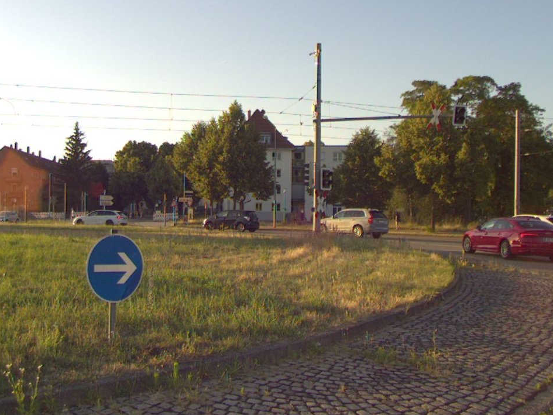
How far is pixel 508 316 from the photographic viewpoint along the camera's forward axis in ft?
26.1

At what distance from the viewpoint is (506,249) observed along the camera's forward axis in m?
20.4

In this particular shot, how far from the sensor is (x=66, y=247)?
12.1 metres

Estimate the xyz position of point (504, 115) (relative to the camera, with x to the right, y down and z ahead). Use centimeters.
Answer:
(1912, -763, 5323)

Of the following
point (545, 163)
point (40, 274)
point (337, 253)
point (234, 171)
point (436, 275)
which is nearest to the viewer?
point (40, 274)

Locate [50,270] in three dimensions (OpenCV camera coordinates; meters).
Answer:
(-3.40, 0.92, 8.30)

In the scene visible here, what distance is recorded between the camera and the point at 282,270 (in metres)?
10.9

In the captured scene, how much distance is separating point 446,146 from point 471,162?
504 centimetres

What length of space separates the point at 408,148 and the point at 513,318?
43.4 metres

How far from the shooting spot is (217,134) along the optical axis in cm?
6016

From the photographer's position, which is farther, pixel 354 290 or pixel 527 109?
pixel 527 109

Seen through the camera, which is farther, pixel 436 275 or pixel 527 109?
pixel 527 109

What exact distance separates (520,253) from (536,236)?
2137mm

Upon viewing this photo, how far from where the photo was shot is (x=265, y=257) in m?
13.5

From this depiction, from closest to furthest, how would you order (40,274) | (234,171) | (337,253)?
1. (40,274)
2. (337,253)
3. (234,171)

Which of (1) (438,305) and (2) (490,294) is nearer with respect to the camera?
(1) (438,305)

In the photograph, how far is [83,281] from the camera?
4.87 metres

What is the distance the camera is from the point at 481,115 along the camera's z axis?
51586mm

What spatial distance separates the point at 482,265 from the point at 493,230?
22.2 feet

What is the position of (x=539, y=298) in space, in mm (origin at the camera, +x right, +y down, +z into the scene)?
(4095, 1375, 9993)

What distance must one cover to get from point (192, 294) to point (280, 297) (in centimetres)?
116

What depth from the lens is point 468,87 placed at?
184ft

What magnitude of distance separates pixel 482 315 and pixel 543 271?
724 cm
